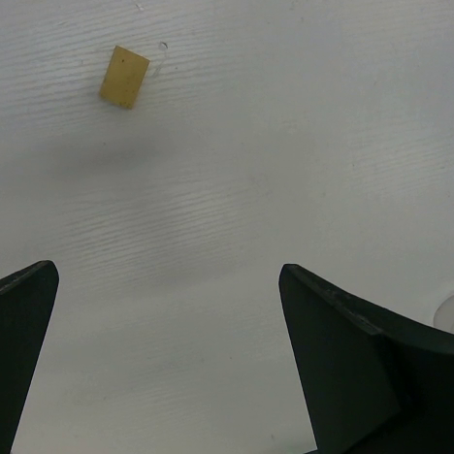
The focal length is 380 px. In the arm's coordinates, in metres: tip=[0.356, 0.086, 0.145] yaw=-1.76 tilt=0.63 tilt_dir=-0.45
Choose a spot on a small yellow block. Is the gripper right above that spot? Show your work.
Small yellow block: at (126, 70)
Going straight down, the gripper lands at: (142, 203)
Offset right in the image: about -0.009 m
Offset up in the image: about 0.086 m
Image right, in the arm's axes = (cos(yaw), sin(yaw)) = (cos(-1.76), sin(-1.76)) = (-0.188, -0.982)
Image up, in the arm's axes = (-sin(yaw), cos(yaw)) = (0.982, -0.188)
Move = offset right * image right + offset up * image up = -0.009 * (-0.188, -0.982) + 0.086 * (0.982, -0.188) = (0.086, -0.007) m
New position = tip + move = (0.356, 0.086) + (0.086, -0.007) = (0.442, 0.079) m
Length of the move = sqrt(0.086^2 + (-0.007)^2) = 0.086 m
Lined up (within 0.02 m)? 0.086 >= 0.02, so no
